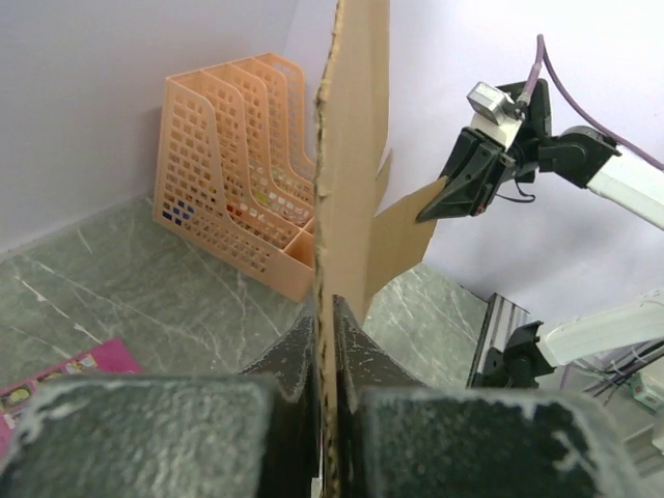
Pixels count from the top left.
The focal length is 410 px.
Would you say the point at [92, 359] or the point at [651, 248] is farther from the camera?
The point at [651, 248].
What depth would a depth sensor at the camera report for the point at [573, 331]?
23.4 inches.
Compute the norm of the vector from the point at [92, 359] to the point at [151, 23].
19.4 inches.
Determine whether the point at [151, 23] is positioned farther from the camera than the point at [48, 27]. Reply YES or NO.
YES.
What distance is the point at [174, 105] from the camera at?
24.0 inches.
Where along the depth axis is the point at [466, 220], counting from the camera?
36.2 inches.
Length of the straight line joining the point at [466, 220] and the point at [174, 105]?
25.3 inches.
